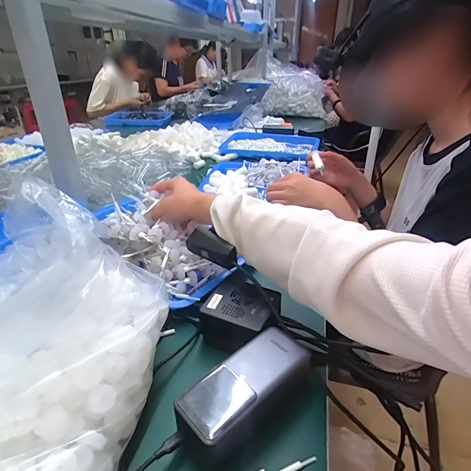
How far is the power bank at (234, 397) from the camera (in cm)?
29.9
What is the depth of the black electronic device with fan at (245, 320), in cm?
38.8
